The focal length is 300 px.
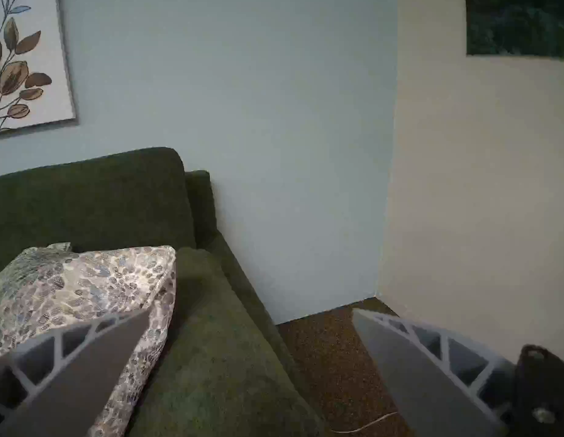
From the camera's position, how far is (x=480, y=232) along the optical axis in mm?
998

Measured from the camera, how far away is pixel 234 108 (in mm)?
1018

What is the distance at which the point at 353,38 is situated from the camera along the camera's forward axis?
1.092 meters

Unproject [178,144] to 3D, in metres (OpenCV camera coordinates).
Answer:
(-0.350, -0.258, 0.984)

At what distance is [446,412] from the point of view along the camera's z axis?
0.212 feet

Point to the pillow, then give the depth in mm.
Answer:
(76, 285), 277 mm

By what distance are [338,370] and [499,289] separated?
2.250 ft

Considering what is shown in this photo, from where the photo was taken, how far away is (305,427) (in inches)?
9.43

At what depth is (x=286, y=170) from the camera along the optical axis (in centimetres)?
117.5

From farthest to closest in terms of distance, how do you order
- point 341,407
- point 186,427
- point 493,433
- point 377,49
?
point 377,49
point 341,407
point 186,427
point 493,433

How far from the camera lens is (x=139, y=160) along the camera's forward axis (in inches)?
25.94

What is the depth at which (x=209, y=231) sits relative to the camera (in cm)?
94.2

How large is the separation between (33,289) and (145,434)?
0.197 m

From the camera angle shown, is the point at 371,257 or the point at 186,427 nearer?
the point at 186,427

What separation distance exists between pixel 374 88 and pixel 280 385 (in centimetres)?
120.5

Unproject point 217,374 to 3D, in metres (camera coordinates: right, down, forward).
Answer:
(-0.066, 0.162, 0.290)

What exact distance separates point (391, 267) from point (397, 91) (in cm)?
80.5

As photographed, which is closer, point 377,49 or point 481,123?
point 481,123
